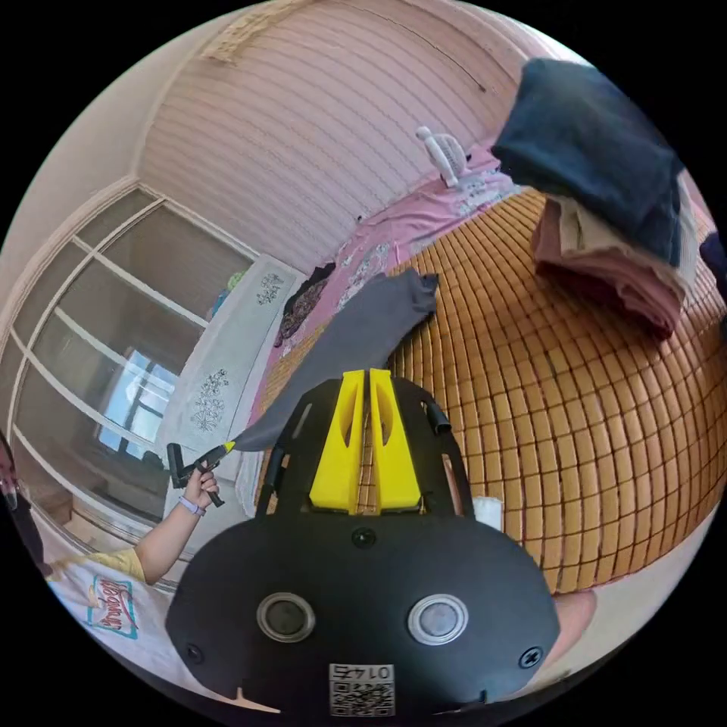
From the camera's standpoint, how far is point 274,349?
1323mm

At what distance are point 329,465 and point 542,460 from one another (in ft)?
0.76

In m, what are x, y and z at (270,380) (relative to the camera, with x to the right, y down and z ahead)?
(-0.497, 0.049, 1.085)

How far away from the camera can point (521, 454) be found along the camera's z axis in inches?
7.24

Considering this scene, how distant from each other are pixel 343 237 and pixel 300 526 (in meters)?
1.79

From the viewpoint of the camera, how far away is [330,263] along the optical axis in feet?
4.23

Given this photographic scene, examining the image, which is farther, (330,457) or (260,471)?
(260,471)

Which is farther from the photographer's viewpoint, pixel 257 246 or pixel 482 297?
pixel 257 246

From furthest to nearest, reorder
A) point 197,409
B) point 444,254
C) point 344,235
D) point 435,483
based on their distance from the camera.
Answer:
1. point 344,235
2. point 197,409
3. point 444,254
4. point 435,483

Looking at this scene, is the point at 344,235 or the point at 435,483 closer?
the point at 435,483

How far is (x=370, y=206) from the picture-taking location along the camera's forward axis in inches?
48.53

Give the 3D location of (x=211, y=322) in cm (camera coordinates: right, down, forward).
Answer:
(-98.4, -32.0, 115.9)

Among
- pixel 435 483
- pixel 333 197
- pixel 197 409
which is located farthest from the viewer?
pixel 333 197

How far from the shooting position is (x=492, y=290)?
30.8 cm

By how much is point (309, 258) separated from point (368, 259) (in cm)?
104.6

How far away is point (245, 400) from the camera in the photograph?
1.14 m

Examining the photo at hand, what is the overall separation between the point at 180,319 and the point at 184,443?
828 millimetres

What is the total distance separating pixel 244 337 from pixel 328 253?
95.5 centimetres

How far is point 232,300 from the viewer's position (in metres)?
1.29

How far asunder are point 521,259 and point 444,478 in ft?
1.33

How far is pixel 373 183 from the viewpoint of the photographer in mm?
1092

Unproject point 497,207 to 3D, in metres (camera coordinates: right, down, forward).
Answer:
(0.341, -0.413, 0.372)

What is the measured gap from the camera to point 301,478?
0.208 ft
